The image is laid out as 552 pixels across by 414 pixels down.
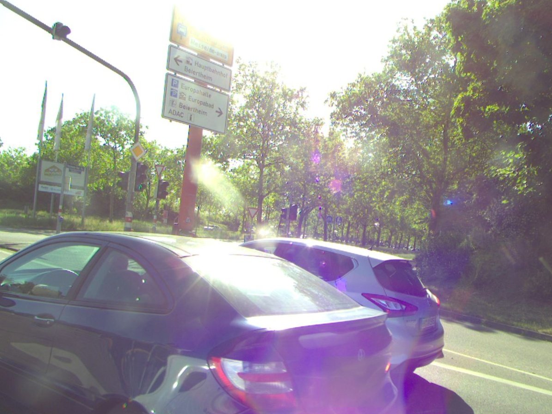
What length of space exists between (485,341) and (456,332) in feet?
14.0

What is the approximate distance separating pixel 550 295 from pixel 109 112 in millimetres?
37491

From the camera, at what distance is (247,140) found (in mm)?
35845

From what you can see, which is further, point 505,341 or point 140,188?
point 140,188

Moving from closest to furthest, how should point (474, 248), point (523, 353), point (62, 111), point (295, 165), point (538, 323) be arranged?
point (523, 353) < point (538, 323) < point (474, 248) < point (295, 165) < point (62, 111)

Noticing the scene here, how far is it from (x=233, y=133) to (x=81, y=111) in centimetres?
1366

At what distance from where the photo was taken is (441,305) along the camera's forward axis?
475 centimetres

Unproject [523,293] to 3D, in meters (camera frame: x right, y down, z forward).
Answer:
(7.64, 2.53, 13.28)

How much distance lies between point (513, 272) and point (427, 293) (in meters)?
11.6

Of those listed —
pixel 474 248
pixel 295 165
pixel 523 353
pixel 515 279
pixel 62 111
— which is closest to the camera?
pixel 523 353

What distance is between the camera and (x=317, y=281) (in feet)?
8.67

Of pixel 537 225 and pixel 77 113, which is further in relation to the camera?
pixel 77 113

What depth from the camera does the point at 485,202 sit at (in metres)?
14.8

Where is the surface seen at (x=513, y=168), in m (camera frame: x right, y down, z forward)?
(8.55, -1.34, 15.83)

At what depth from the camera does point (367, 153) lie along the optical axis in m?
28.6

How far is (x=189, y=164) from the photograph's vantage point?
5531cm

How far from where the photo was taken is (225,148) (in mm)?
34044

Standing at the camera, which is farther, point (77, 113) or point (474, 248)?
point (77, 113)

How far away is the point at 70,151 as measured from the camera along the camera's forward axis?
62.3m

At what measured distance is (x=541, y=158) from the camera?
11044mm

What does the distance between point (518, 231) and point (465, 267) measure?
2684mm

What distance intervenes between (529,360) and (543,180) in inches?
249

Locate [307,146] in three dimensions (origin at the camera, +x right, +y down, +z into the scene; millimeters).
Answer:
(2265, -4124, 32885)
